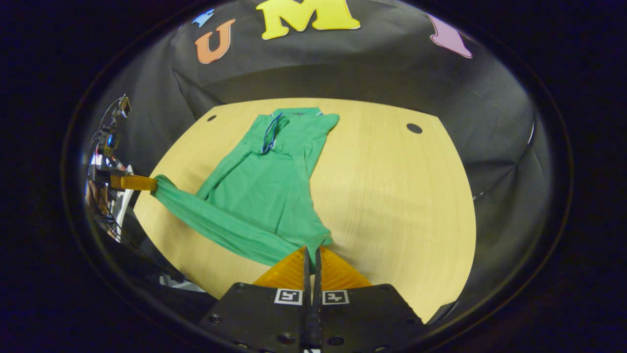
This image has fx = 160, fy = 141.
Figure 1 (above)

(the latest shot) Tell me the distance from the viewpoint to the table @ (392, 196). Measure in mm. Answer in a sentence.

The scene depth at the table @ (392, 196) is 274 millimeters.

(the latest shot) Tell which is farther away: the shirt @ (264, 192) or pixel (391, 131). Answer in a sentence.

Checking the shirt @ (264, 192) against pixel (391, 131), the farther from the camera turns out to be pixel (391, 131).

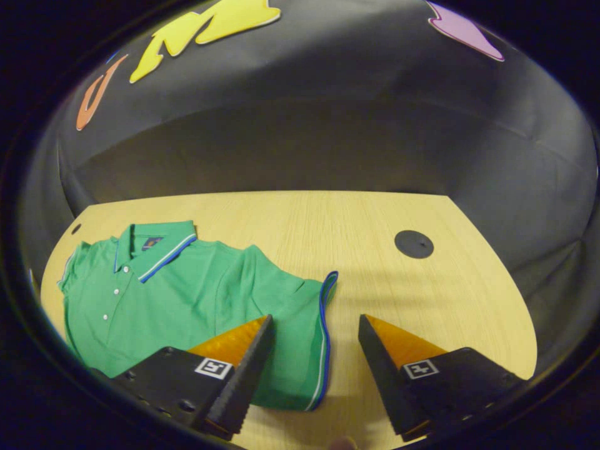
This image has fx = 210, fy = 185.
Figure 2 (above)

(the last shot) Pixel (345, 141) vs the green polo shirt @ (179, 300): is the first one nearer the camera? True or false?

False

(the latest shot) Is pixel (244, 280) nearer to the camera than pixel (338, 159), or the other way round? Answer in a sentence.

Of pixel (338, 159) and pixel (244, 280), nearest the camera position is pixel (244, 280).

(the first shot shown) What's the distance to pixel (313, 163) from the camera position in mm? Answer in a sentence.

The range from the camera to pixel (313, 163) is 338 millimeters.

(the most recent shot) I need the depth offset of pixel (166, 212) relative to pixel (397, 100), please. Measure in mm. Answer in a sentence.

Measured from the camera, pixel (166, 212) sits behind pixel (397, 100) by 126 millimeters.

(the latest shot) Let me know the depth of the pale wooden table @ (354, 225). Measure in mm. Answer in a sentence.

The pale wooden table @ (354, 225) sits 262 millimeters from the camera.

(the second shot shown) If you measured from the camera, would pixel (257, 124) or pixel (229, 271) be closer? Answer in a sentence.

When pixel (257, 124) and pixel (229, 271) are compared by distance to the camera, the closer is pixel (229, 271).

